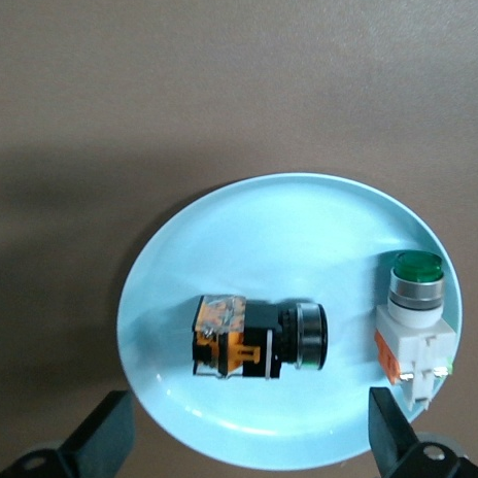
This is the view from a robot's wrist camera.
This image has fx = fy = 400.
1. For alignment with the plate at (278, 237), would you move the gripper left or right?
Right
2. Robot self-check: advance 2.6 cm in gripper direction; still short of the plate? Yes or no?
Yes
